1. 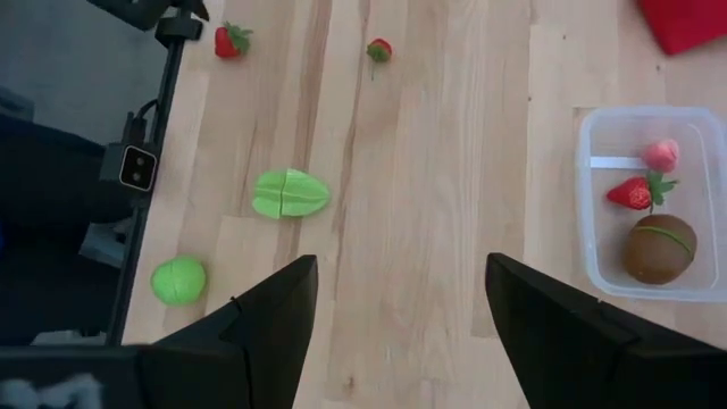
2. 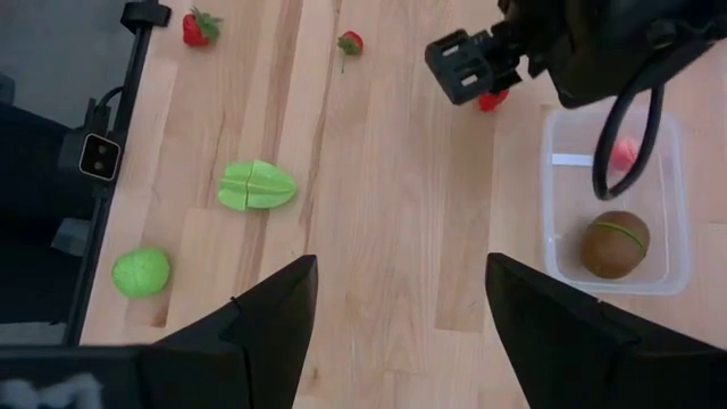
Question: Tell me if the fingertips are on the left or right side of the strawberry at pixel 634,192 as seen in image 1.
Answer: left

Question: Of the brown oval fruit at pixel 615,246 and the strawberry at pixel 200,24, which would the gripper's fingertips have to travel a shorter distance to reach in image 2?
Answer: the brown oval fruit

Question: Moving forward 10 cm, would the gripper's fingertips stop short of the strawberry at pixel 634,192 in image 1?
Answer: yep

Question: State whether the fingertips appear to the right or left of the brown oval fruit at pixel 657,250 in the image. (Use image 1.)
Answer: left

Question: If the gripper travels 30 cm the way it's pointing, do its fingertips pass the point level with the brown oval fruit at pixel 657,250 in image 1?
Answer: yep

